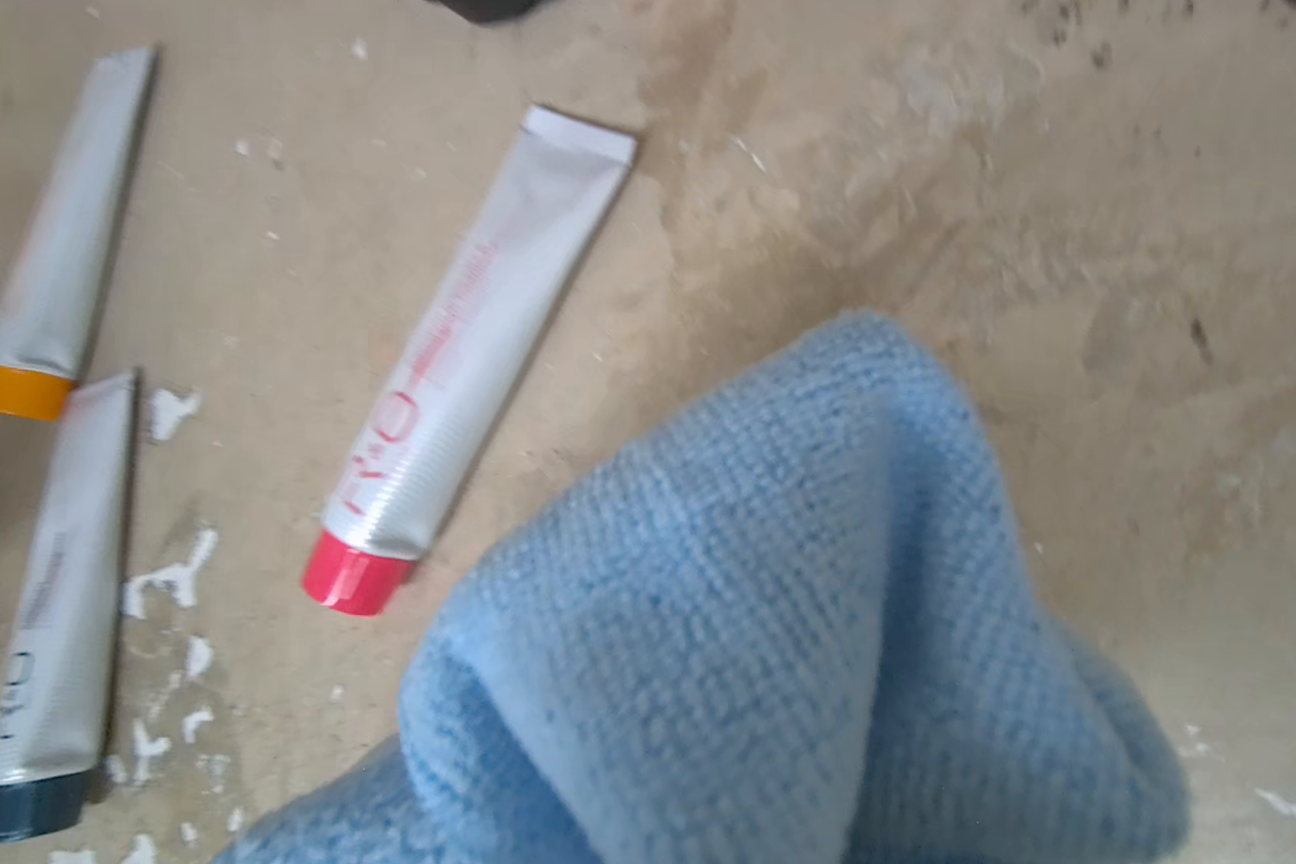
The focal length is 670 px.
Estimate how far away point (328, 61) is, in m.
0.277
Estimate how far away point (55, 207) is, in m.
0.301
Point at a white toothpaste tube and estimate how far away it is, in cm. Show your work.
Pixel: (568, 165)
Endpoints: (333, 608), (587, 124)
Span in the image = sqrt((587 - 333)^2 + (608 - 124)^2) = 547 px
Physical span ≈ 16.3 cm
Depth = focal length * physical span / span in the image = 670 * 16.3 / 547 = 20.0 cm
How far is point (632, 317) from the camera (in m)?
0.209
